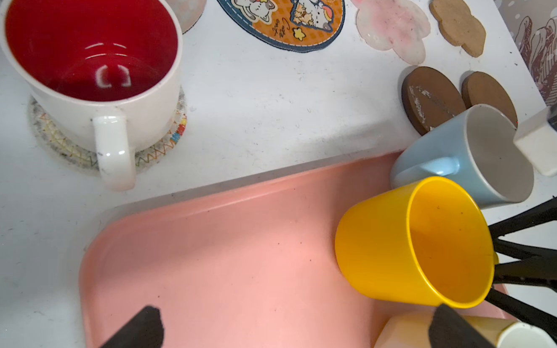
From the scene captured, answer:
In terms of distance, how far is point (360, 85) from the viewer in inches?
13.32

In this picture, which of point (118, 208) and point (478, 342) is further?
point (118, 208)

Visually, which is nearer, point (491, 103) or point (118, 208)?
point (118, 208)

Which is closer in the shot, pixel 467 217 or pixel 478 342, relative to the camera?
pixel 478 342

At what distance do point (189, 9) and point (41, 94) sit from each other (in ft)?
0.593

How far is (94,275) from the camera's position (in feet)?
0.642

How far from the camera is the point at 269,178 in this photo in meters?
0.264

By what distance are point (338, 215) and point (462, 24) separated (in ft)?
1.384

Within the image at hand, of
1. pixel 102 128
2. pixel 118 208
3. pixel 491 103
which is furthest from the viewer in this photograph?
pixel 491 103

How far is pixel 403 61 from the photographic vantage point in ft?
1.250

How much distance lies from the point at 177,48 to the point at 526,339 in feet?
0.900

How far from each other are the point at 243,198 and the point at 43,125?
0.151 meters

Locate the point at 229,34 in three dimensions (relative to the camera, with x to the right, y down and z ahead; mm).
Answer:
(-50, -137, 290)

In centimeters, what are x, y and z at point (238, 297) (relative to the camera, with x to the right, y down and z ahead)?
(-2.9, 8.8, 22.6)

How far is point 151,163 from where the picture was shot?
0.229 meters

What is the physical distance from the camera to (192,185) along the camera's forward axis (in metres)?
0.239

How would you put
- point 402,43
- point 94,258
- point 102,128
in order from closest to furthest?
point 102,128 < point 94,258 < point 402,43

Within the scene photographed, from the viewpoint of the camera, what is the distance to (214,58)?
0.906 ft

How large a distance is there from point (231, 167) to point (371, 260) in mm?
137

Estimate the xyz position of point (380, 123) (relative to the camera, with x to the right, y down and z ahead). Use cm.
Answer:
(12.4, -5.9, 33.4)

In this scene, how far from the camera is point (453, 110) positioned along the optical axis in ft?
1.223

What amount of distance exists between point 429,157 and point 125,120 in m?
0.246

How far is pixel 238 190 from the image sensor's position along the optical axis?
0.236 m
